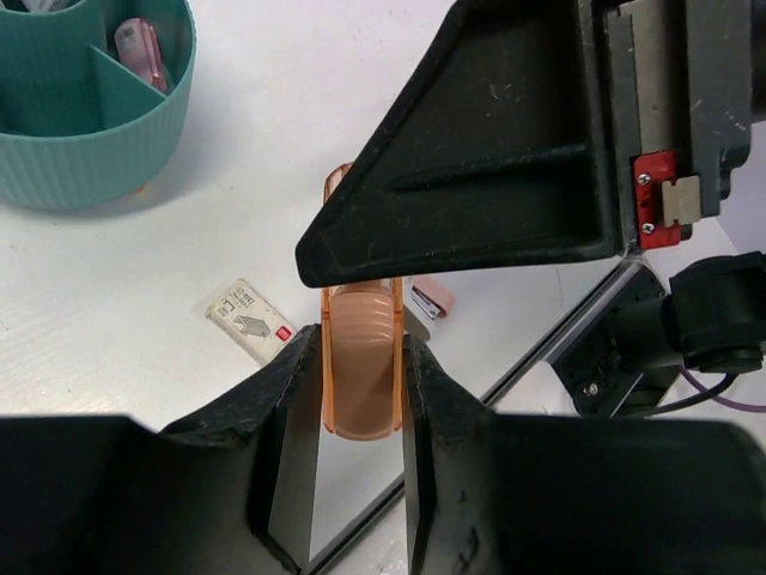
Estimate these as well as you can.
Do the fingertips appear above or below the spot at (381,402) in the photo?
Above.
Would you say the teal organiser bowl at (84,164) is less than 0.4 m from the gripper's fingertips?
Yep.
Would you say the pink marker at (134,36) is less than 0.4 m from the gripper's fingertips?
Yep.
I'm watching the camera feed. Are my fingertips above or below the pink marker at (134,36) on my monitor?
Below.
